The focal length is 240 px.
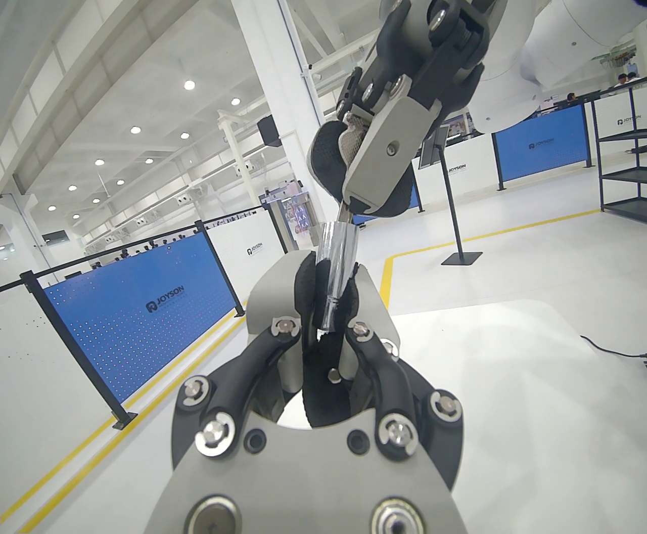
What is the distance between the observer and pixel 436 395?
0.071 meters

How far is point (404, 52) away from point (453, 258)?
2678 millimetres

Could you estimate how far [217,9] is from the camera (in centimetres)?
325.7

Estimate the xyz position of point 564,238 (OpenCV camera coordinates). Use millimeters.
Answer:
(2176, -283, 1920)

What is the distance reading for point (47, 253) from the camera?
4686 mm

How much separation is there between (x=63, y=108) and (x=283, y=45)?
4.093 m

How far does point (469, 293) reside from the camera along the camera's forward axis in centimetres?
174.4

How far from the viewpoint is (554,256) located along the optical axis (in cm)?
176.3

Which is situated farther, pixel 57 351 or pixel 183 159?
pixel 183 159

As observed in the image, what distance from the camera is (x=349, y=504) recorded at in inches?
1.90

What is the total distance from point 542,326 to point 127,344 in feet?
7.686

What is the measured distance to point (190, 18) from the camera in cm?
323.7

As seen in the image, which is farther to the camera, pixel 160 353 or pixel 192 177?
pixel 192 177

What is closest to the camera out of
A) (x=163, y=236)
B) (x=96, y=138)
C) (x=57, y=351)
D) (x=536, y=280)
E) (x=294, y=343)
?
(x=294, y=343)

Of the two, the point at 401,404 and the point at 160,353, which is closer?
the point at 401,404

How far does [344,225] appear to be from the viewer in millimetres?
109

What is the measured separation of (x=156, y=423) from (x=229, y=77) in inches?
213.02

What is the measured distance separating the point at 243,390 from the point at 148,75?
5.616 metres

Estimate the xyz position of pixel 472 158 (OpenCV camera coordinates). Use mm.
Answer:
(2979, -2069, 4267)

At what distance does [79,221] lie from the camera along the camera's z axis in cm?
549.1

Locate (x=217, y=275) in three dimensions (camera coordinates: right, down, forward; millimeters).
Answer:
(-1051, 43, 2749)

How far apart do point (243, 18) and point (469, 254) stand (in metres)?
4.591

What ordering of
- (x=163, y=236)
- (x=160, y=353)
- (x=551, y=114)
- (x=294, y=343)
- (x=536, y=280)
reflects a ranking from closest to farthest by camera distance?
(x=294, y=343) < (x=536, y=280) < (x=160, y=353) < (x=163, y=236) < (x=551, y=114)
